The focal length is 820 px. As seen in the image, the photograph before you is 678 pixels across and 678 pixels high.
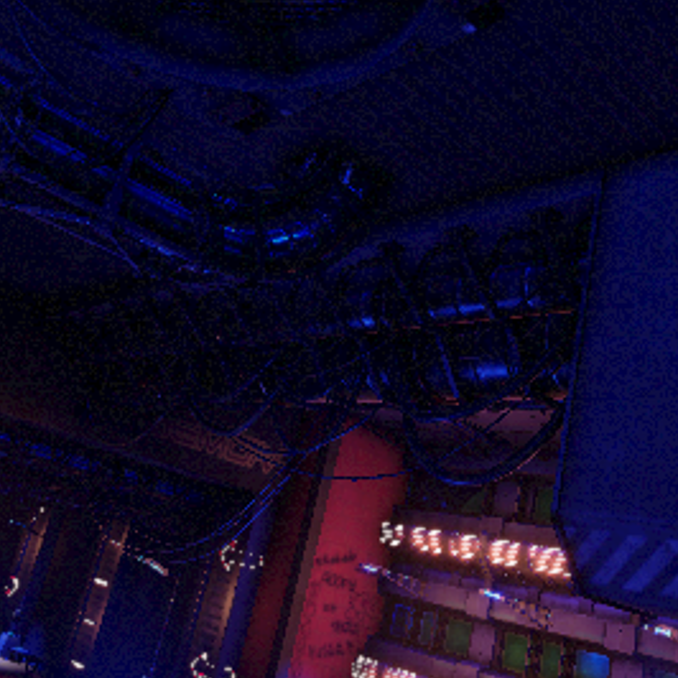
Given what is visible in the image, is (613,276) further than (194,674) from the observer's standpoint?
No

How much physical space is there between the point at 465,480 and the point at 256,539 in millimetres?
17848

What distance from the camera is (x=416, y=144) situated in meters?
11.2

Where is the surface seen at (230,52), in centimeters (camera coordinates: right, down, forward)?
(-119, -313, 871)

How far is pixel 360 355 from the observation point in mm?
15589

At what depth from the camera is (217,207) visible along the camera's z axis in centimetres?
1068

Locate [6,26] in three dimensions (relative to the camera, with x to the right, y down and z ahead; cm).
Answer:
(-447, -419, 1064)

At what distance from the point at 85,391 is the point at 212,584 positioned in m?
9.58

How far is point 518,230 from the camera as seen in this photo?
12.3 metres

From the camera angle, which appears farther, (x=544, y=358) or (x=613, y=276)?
(x=544, y=358)

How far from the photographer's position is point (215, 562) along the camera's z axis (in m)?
30.6

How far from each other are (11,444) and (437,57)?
22.6 m

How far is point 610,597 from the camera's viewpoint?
374 inches

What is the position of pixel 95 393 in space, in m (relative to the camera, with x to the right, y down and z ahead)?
(-7.66, 1.68, 25.38)

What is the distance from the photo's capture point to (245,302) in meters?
17.4

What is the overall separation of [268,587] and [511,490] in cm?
910

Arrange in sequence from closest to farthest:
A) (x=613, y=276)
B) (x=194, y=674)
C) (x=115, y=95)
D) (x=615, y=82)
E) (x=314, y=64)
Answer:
(x=314, y=64), (x=615, y=82), (x=613, y=276), (x=115, y=95), (x=194, y=674)

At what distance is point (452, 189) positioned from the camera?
12.2m

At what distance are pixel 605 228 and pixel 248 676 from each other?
22849 mm

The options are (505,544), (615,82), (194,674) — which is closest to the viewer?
(615,82)

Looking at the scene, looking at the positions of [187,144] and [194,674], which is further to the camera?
[194,674]

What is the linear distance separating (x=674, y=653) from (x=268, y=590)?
13.2m

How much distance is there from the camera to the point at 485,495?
1126 inches
